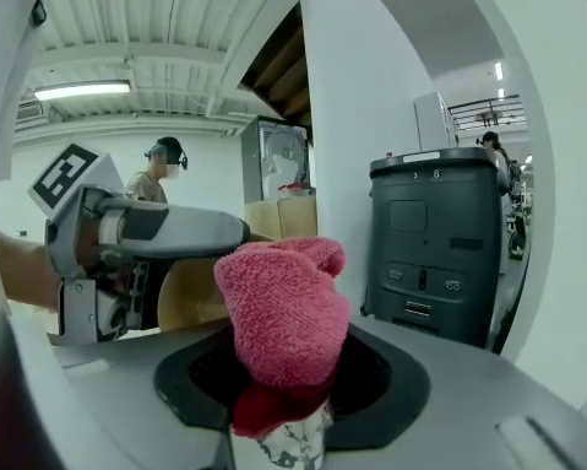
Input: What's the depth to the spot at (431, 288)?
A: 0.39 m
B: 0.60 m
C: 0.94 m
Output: B
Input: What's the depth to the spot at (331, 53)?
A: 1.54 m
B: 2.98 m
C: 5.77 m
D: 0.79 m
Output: D
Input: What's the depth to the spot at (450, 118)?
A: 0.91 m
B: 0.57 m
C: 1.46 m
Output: C
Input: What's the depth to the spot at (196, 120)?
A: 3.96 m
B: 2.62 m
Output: B
